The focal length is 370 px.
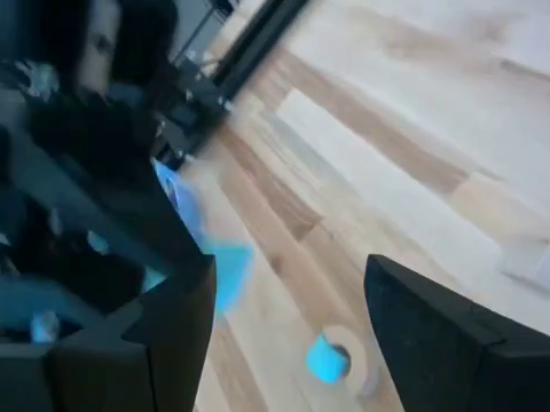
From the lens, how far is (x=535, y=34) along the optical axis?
338 millimetres

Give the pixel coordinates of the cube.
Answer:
(228, 272)

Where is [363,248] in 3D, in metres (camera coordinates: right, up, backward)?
(0.086, -0.042, -0.370)

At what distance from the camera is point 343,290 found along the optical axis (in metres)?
0.37

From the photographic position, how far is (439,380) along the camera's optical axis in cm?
7.2

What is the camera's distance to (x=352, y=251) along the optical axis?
377mm

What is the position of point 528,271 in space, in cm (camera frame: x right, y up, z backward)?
(18.6, -4.8, -28.1)

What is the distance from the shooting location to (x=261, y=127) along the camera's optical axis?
53.0cm

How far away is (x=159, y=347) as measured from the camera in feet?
0.20

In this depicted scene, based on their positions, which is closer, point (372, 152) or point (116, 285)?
point (116, 285)

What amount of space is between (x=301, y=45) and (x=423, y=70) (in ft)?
0.66

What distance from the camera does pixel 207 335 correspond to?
94mm

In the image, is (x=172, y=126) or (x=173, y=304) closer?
(x=173, y=304)

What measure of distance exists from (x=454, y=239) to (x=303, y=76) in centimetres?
30.3

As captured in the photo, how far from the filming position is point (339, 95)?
1.507 feet

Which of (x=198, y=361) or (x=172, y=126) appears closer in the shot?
(x=198, y=361)

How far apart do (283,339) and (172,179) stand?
0.28 m

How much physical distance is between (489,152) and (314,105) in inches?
8.62
